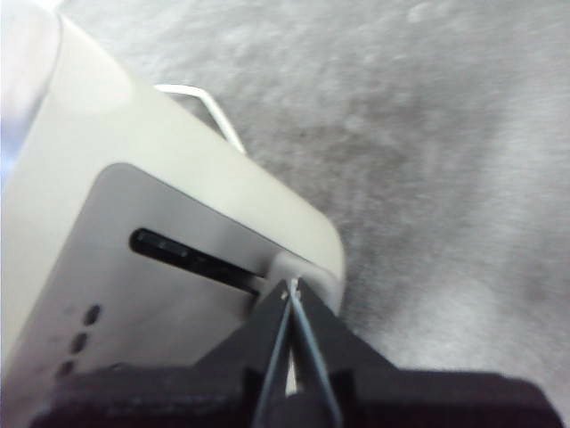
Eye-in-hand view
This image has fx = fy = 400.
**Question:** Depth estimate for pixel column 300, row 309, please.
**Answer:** ~106 millimeters

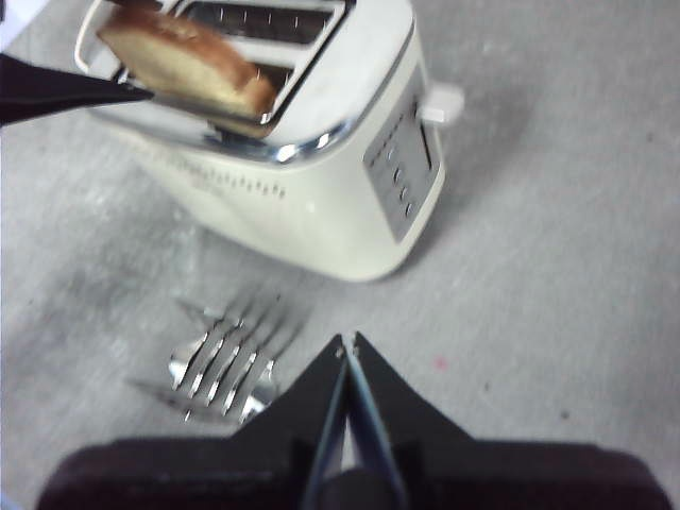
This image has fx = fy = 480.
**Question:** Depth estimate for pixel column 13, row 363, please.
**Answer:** ~497 millimeters

